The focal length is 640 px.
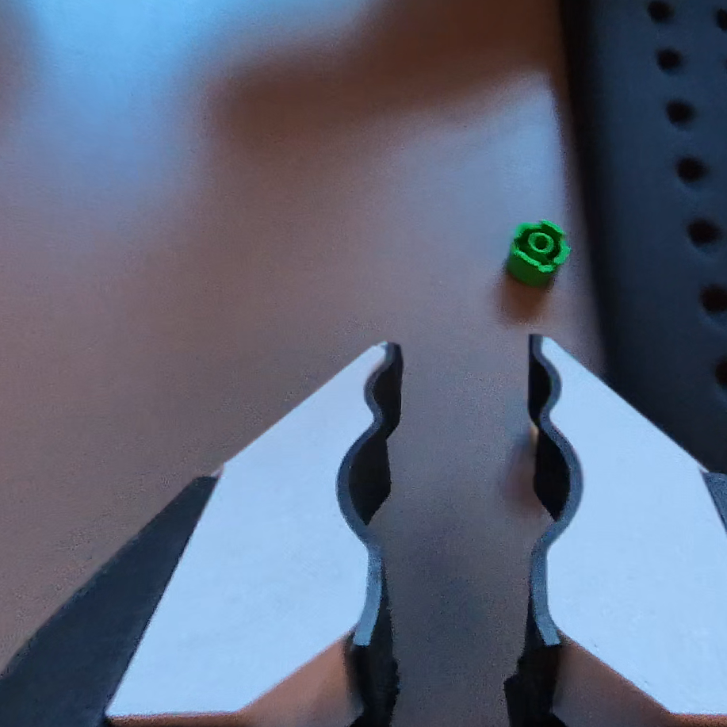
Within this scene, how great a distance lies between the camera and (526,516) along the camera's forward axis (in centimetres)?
15.4

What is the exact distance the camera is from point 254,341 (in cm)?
17.5

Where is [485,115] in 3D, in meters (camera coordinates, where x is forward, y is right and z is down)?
(0.209, 0.043, -0.080)

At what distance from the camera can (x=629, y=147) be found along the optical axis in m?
0.180

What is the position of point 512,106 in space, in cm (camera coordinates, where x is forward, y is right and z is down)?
(21.1, 5.2, -8.4)

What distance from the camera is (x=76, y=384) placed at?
0.170m

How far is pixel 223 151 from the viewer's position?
0.662 ft

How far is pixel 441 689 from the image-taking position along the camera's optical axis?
0.137 m

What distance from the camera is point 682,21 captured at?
0.199 metres

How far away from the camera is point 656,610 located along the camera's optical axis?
0.220 feet

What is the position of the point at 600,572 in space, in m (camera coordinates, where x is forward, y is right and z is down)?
(0.073, 0.030, 0.026)

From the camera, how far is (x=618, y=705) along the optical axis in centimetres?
6.0
